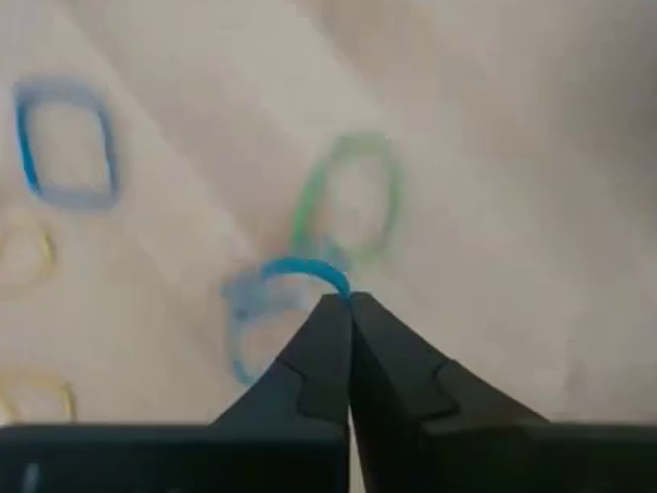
The spot at pixel (347, 223) appears at a camera distance of 25.6 centimeters.
In camera coordinates, the spot at pixel (423, 161) has a depth of 26.0 centimeters.
The real-world distance between the spot at pixel (288, 201) and the spot at pixel (347, 223) is approximately 3.1 centimeters.
Seen from the camera, the spot at pixel (288, 201) lies at a depth of 25.4 centimeters.
Relative to the camera, the spot at pixel (517, 163) sits at a depth of 26.4 centimeters.
Between the spot at pixel (423, 161) and the spot at pixel (492, 302), the distance is 7.7 centimeters.
The vector from the spot at pixel (237, 31) to the spot at pixel (621, 120) has a length of 19.7 centimeters.
